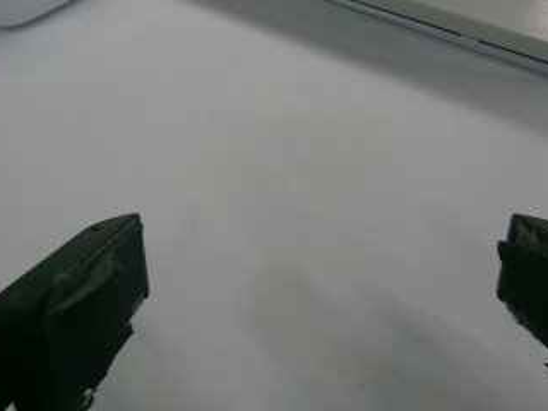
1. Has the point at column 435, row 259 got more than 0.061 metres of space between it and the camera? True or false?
true
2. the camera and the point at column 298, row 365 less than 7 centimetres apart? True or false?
false
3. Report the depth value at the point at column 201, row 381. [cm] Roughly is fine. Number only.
12
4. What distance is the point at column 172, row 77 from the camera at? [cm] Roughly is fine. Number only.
20
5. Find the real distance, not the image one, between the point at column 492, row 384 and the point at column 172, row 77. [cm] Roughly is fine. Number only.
20
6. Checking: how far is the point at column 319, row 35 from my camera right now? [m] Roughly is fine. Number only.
0.21
